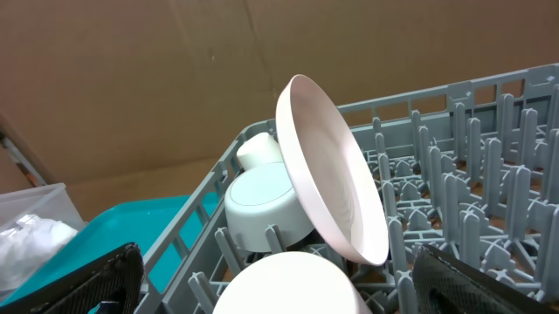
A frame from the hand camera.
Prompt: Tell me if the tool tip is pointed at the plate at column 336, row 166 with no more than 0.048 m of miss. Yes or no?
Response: No

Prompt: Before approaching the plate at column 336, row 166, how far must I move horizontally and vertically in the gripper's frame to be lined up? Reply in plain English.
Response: You'd move 0.066 m right and 0.073 m down.

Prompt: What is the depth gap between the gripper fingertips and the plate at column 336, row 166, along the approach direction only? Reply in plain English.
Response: 0.216 m or so.

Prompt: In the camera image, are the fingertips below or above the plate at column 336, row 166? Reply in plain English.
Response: In the camera image, the fingertips are below the plate at column 336, row 166.

